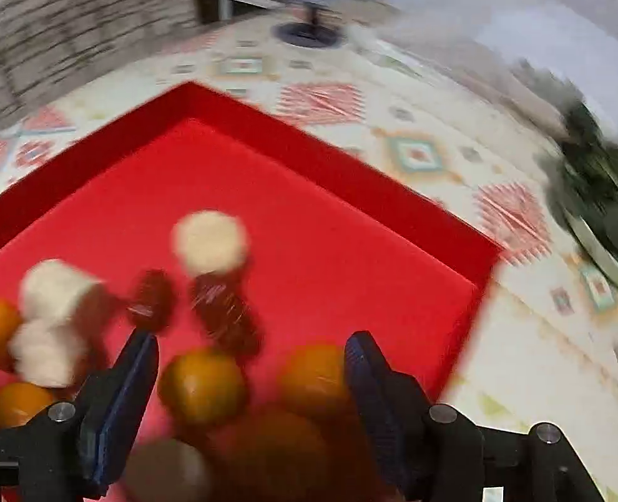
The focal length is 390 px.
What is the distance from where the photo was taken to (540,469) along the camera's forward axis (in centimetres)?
5.8

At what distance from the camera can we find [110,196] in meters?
0.208

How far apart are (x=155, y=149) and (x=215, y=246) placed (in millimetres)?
111

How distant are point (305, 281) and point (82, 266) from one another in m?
0.119

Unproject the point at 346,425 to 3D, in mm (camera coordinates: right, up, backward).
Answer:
(18, -76, -155)

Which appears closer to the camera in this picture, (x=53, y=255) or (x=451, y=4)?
(x=53, y=255)

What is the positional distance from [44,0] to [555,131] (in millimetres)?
644

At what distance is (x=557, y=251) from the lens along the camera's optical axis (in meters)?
0.249

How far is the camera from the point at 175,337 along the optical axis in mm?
166

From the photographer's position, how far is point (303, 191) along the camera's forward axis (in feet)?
0.767

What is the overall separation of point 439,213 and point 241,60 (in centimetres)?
25.5

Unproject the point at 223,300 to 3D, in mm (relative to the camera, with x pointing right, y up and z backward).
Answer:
(-34, -20, -151)

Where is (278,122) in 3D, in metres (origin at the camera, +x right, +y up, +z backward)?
(-0.017, 0.077, -0.223)

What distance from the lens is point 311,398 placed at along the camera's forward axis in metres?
0.138

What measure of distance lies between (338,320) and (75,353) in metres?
0.121

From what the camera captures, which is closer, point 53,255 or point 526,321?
point 53,255

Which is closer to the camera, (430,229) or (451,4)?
(430,229)

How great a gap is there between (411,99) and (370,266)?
209mm

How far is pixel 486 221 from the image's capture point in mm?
251

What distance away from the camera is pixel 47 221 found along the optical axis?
0.619 feet

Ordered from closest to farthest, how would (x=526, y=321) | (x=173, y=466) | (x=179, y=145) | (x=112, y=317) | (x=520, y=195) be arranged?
(x=173, y=466) < (x=112, y=317) < (x=526, y=321) < (x=179, y=145) < (x=520, y=195)

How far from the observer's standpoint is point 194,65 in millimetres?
322

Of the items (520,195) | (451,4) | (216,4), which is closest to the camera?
(520,195)
